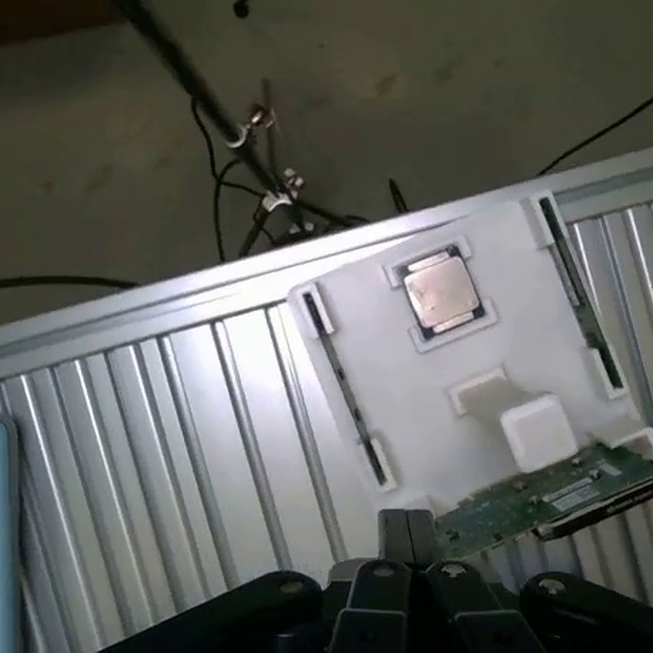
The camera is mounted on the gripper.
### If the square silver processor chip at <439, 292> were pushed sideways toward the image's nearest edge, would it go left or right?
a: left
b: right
b

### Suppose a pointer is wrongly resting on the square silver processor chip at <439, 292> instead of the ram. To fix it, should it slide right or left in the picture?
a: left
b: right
b

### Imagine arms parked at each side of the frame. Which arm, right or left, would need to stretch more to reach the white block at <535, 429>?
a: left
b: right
a

